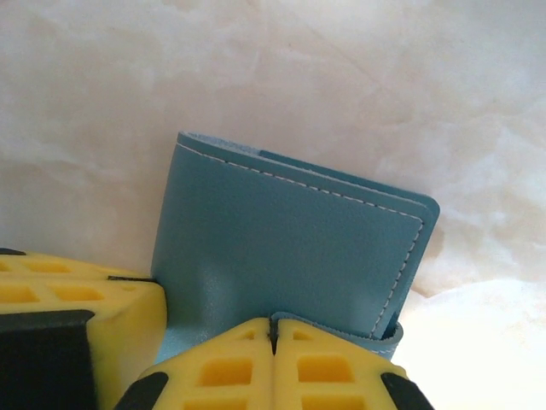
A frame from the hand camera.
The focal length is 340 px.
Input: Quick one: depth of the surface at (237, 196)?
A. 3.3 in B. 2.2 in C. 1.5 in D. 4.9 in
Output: A
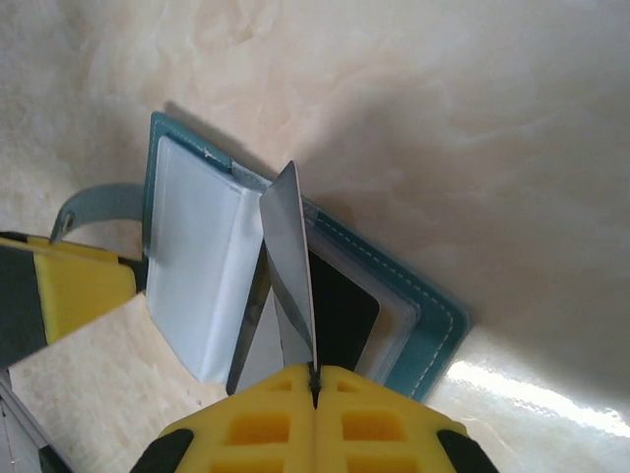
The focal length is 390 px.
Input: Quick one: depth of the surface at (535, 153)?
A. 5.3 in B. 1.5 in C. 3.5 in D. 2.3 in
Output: C
